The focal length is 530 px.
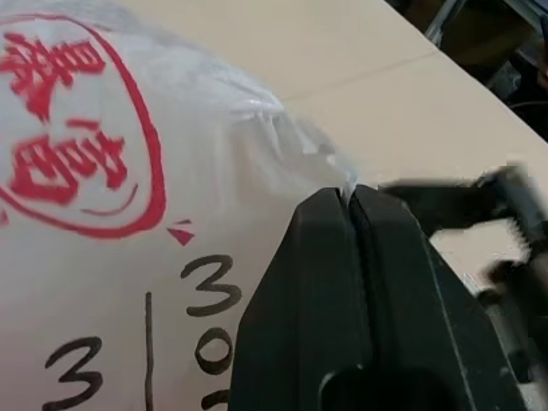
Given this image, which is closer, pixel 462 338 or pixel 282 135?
pixel 462 338

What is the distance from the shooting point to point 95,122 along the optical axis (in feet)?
0.449

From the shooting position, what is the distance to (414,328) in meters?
0.061

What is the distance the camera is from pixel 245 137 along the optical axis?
0.435 ft

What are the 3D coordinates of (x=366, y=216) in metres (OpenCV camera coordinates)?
(0.014, 0.002, 0.080)

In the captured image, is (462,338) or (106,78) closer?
(462,338)

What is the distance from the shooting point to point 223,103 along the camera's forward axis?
13.9 centimetres

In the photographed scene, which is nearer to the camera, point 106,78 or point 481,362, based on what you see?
point 481,362

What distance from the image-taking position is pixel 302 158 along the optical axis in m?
0.125

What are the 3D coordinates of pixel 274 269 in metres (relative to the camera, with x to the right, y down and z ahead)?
(0.000, 0.009, 0.074)

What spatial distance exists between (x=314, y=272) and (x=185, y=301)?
0.050 metres

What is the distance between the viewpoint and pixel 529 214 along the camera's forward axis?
18.7 centimetres

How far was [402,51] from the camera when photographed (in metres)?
0.624

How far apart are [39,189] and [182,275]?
0.043 m

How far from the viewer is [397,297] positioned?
0.211 feet

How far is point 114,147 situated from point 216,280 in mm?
46

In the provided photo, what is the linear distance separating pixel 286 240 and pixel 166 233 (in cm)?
5.1

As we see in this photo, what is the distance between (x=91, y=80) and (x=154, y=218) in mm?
46

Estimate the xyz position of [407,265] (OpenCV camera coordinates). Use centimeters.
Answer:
(1.8, 0.8, 6.9)

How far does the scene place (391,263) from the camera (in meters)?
0.070
